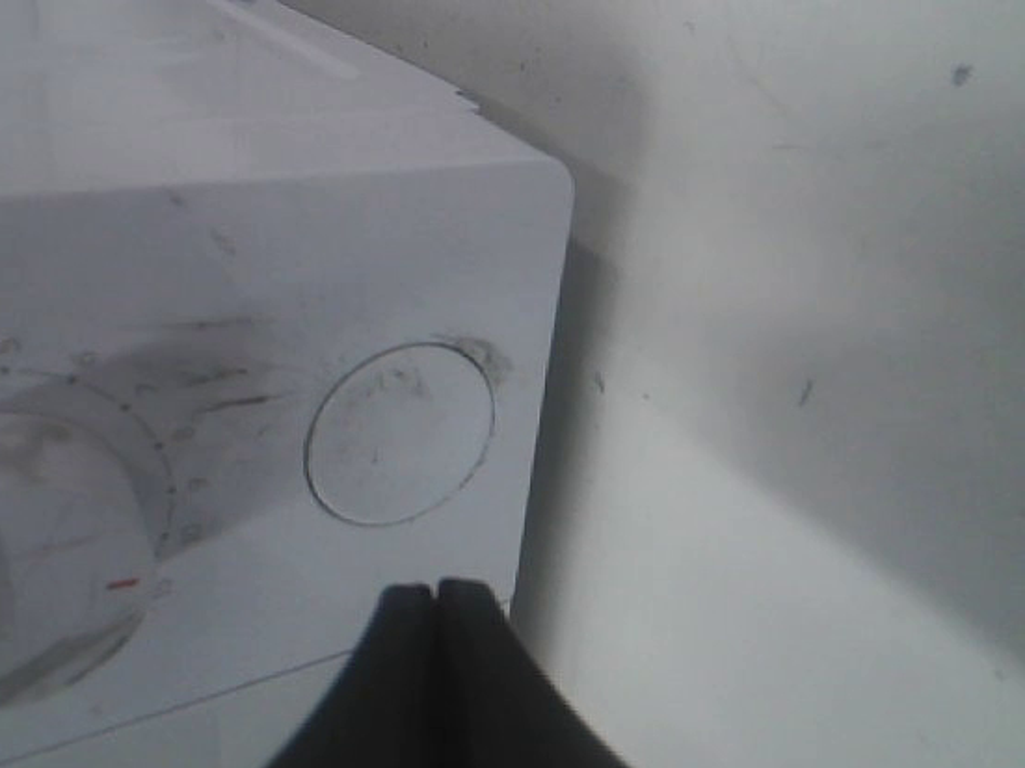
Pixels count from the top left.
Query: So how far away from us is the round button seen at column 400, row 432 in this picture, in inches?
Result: 6.1
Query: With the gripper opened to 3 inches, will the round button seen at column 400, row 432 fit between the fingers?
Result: Yes.
